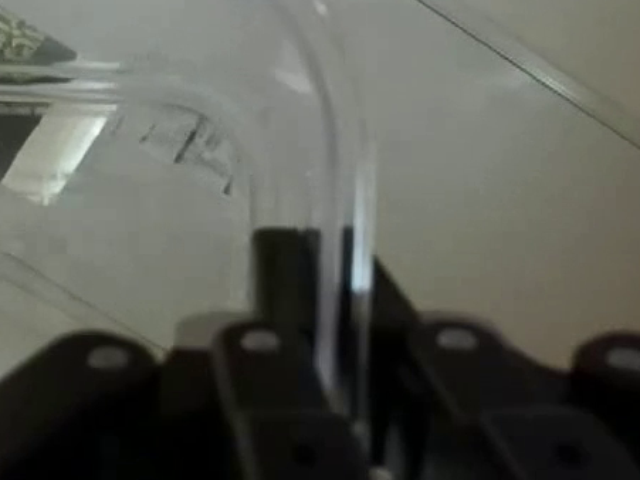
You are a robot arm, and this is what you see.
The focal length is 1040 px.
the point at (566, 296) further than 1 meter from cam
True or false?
true
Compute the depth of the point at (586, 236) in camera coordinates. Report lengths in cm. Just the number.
256.4
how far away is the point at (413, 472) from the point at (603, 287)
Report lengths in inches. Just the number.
100.6
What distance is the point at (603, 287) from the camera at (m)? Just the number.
2.606
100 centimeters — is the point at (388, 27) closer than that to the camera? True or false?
false
